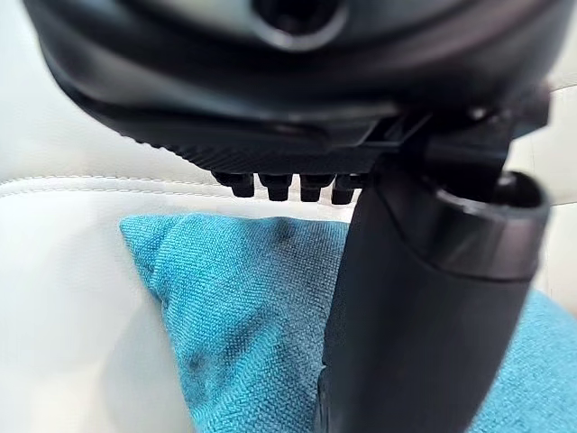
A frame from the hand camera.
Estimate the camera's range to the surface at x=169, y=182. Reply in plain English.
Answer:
About 16.0 centimeters.
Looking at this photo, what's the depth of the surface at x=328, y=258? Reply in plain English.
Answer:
It's roughly 12.3 centimeters from the lens.
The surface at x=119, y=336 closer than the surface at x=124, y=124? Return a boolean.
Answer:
false
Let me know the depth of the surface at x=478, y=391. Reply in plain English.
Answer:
It's about 5.4 centimeters away.
